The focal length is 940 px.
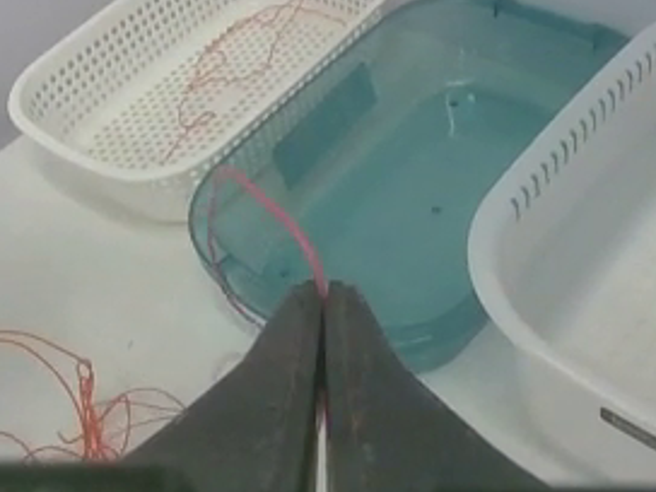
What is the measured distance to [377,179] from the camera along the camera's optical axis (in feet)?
2.667

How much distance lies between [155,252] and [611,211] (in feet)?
1.214

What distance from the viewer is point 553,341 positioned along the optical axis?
0.667m

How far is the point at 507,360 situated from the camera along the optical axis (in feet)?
2.188

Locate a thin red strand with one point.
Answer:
(295, 235)

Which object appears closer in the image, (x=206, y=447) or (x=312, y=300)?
(x=206, y=447)

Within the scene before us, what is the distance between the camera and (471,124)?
0.841 meters

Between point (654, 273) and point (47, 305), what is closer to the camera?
point (654, 273)

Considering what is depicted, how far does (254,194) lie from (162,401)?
181mm

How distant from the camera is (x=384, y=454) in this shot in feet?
0.272

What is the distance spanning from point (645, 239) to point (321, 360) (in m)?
0.648

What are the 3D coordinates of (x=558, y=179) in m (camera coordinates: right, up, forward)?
(0.151, 0.044, 0.616)

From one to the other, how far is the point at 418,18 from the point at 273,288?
0.303 metres

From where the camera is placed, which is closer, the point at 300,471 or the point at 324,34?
the point at 300,471

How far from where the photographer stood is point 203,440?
3.40 inches

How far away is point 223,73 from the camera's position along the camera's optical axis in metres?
0.934

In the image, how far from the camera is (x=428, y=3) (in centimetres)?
83.3

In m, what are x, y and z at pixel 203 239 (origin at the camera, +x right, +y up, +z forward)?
(-0.090, 0.005, 0.687)
